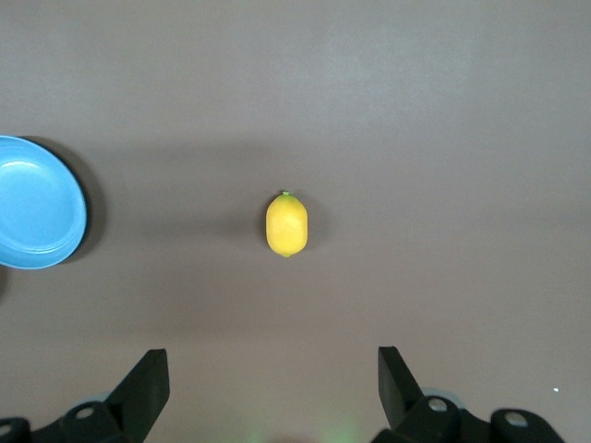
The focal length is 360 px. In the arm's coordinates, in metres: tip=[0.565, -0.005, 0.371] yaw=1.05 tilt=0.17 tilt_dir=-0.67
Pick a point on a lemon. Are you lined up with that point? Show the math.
Lemon: at (286, 212)
Going straight down, the gripper lands at: (294, 190)
Error right in the picture ≈ -0.009 m
Error up in the picture ≈ -0.021 m
Picture right, in the arm's axes = (cos(yaw), sin(yaw)) = (cos(1.05), sin(1.05)) = (0.498, 0.867)
Picture up, in the arm's axes = (-sin(yaw), cos(yaw)) = (-0.867, 0.498)
Move = error right × picture right + error up × picture up = -0.009 × (0.498, 0.867) + (-0.021) × (-0.867, 0.498) = (0.014, -0.018) m
Target = tip + move = (0.565, -0.005) + (0.014, -0.018) = (0.579, -0.023) m
Distance to move = √(0.014² + (-0.018)²) = 0.023 m
Lined up (within 0.02 m)? 0.023 ≥ 0.02, so no
